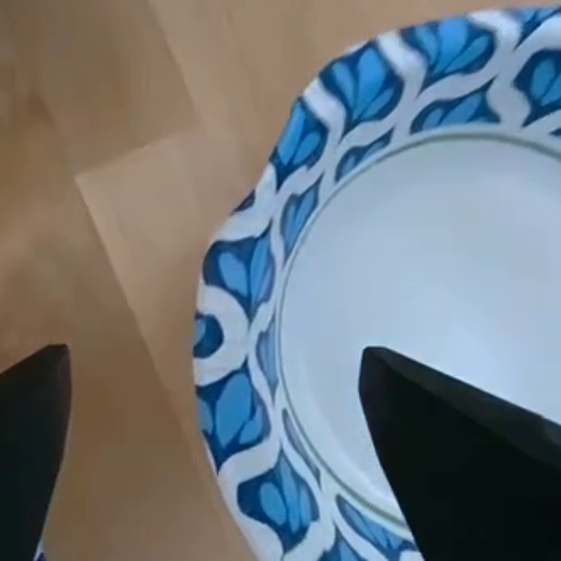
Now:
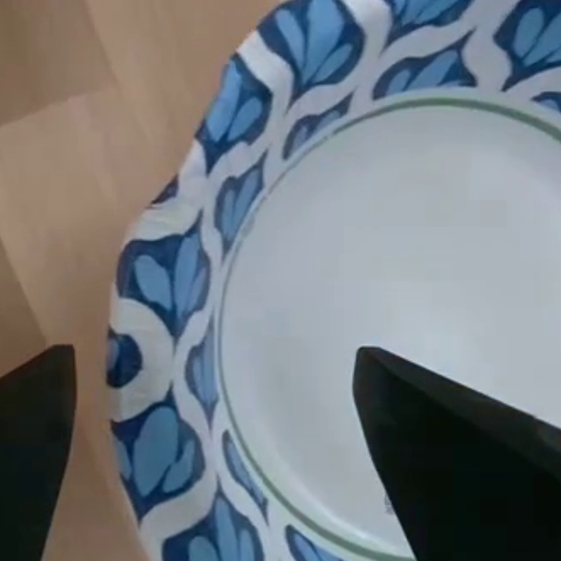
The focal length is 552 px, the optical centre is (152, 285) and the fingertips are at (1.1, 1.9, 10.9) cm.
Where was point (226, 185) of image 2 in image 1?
[289, 201]
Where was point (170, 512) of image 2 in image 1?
[244, 461]
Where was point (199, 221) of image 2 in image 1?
[269, 227]
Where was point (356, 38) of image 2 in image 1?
[397, 84]
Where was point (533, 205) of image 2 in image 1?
[553, 225]
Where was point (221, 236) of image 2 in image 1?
[284, 242]
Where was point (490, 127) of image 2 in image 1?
[513, 158]
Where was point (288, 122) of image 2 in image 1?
[340, 152]
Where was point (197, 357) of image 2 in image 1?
[263, 341]
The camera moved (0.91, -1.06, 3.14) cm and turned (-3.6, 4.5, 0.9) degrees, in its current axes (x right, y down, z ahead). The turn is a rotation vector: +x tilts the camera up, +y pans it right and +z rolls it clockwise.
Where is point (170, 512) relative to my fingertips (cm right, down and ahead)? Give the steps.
Match in image 1: (244, 461)
Lens distortion: small
Corrected for the turn = (244, 461) rotated by (3.6, -4.5, -0.9) degrees = (201, 421)
Parallax in y = 421 - 512 = -91 px
Pixels from centre = 421 - 285 = 136 px
Depth = (focal length * move down - pixels from centre * move ahead) / parallax = (552 * (-1.06) - 136 * 3.14) / (-91) = (-585.12 - 427.04) / (-91) = -1012.16 / (-91) = 11.1 cm
Right of the camera = (x - centre x) * depth / focal length = (170 - 152) * 11.1 / 552 = 0.4 cm
Down from the camera = (y - centre y) * depth / focal length = (512 - 285) * 11.1 / 552 = 4.6 cm
From the fingertips = (right, down, depth) - fingertips = (0.4, 4.6, 11.1) - (1.1, 1.9, 10.9) = (-0.7, 2.7, 0.2) cm
Would closing now pinch that exact spot? no
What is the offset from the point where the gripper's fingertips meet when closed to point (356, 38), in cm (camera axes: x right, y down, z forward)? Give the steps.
Match in image 1: (397, 84)
Lens distortion: small, but the point shifts too little to triangulate reliably
Depth by eye ~ 11.8 cm
Right of the camera = (x - centre x) * depth / focal length = (356 - 152) * 11.8 / 552 = 4.4 cm
Down from the camera = (y - centre y) * depth / focal length = (38 - 285) * 11.8 / 552 = -5.3 cm
From the fingertips = (right, down, depth) - fingertips = (4.4, -5.3, 11.8) - (1.1, 1.9, 10.9) = (3.3, -7.2, 0.9) cm
Would closing now pinch that exact spot? no
